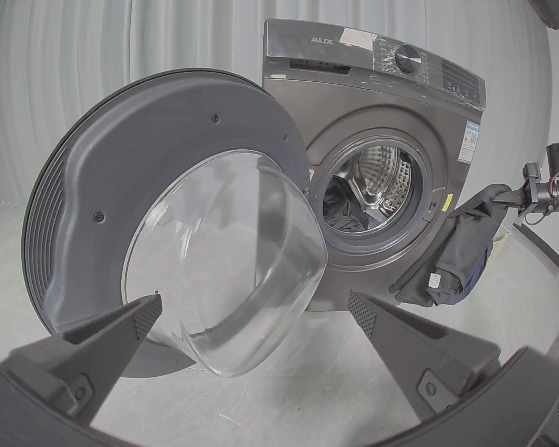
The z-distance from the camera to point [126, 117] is 93 millimetres.
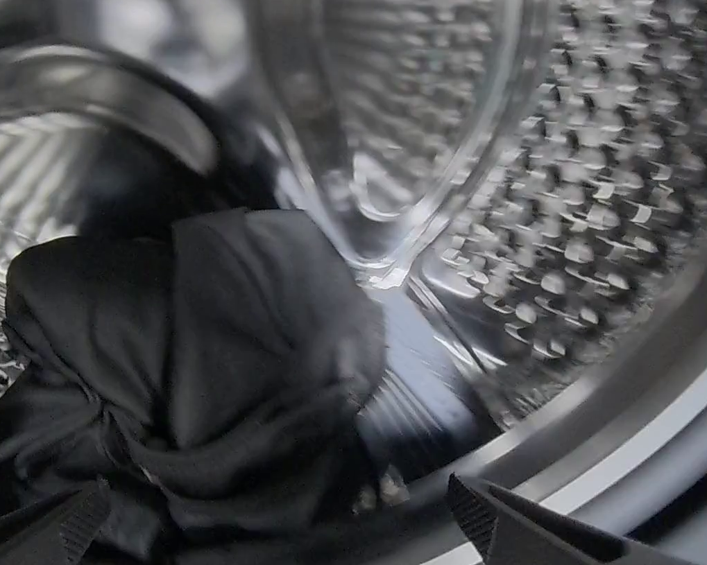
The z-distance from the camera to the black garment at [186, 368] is 140 millimetres.
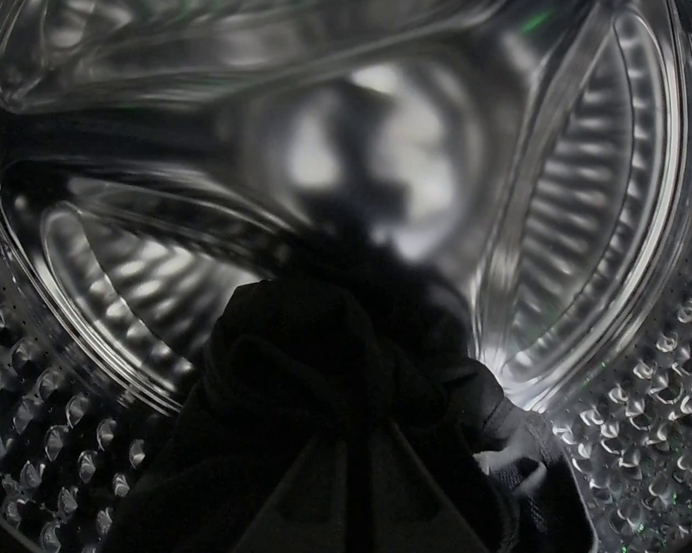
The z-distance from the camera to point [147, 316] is 167 millimetres.
